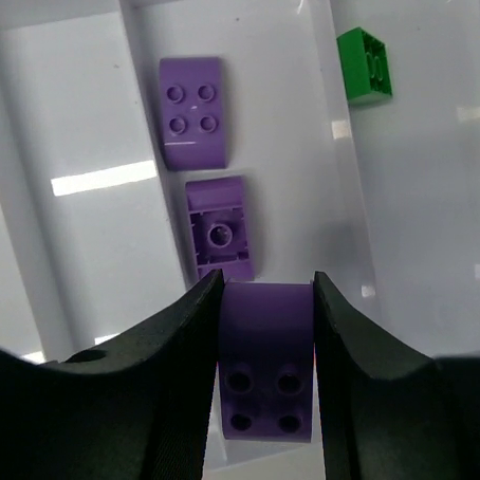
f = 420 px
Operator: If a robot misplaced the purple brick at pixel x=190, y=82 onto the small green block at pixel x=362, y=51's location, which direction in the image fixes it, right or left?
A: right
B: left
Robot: B
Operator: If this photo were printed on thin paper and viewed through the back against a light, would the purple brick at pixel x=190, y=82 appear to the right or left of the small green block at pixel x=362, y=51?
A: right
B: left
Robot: A
